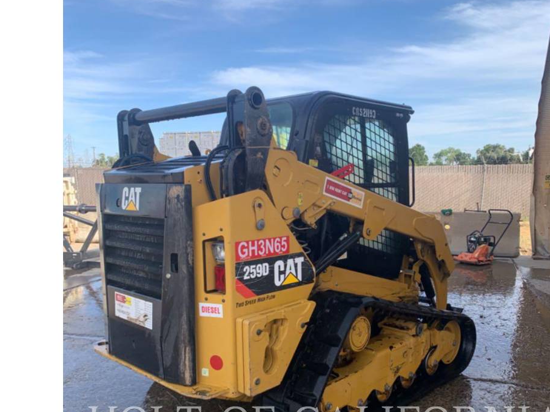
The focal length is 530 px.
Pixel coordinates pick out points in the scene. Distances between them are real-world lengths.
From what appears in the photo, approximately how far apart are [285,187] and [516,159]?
3611 centimetres

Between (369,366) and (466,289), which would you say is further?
(466,289)

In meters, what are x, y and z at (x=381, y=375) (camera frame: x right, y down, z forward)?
(0.83, 1.32, 3.97)

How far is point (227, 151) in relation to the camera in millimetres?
3561

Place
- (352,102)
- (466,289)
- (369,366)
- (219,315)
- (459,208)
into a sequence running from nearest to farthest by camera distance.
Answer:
(219,315), (369,366), (352,102), (466,289), (459,208)

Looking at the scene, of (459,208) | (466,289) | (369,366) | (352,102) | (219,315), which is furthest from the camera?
(459,208)

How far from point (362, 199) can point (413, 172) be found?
1.32 metres

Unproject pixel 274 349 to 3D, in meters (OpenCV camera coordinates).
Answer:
(-0.01, 0.92, 3.32)

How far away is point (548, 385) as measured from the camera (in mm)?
4563

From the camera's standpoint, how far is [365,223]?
13.7 feet

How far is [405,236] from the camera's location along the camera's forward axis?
5025 millimetres

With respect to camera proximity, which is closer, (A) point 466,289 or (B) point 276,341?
(B) point 276,341

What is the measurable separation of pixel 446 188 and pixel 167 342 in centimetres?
1930

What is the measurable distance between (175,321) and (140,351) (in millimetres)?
496

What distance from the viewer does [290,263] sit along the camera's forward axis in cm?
347

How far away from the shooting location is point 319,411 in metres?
3.48

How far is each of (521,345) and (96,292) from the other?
6.58 meters

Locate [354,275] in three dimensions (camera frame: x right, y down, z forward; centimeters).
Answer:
(67, 59, 440)

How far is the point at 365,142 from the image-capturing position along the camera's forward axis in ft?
15.6

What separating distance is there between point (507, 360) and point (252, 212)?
3.60 m

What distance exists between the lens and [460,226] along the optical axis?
1296cm

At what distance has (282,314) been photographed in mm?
3350
